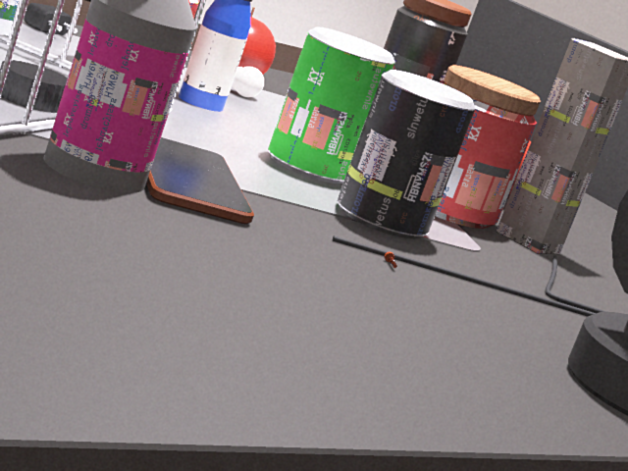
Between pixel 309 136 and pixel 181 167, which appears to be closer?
pixel 181 167

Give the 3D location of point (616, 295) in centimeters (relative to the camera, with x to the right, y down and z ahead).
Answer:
(23.9, 4.8, 117.0)

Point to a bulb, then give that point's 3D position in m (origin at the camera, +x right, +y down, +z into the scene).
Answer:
(248,81), at (-0.062, -0.145, 1.404)

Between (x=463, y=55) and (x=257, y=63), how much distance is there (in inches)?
16.05

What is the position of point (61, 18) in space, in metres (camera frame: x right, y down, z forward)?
(-0.237, -0.204, 1.391)

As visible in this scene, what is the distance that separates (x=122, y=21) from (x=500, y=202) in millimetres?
411

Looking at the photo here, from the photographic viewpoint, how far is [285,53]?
6.528 meters

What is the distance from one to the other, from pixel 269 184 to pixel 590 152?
27.3cm

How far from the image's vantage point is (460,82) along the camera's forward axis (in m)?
1.192

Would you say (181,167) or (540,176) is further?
(540,176)

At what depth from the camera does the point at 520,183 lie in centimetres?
122.6

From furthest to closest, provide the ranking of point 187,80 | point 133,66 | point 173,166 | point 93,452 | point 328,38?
point 187,80, point 328,38, point 173,166, point 133,66, point 93,452

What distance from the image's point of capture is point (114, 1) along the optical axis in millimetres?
938

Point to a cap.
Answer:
(24, 84)

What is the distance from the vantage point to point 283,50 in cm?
659.0

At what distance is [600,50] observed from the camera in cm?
118.1

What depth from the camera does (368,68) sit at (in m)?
1.166

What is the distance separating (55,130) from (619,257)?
0.372 metres

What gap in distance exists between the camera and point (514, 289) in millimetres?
1063
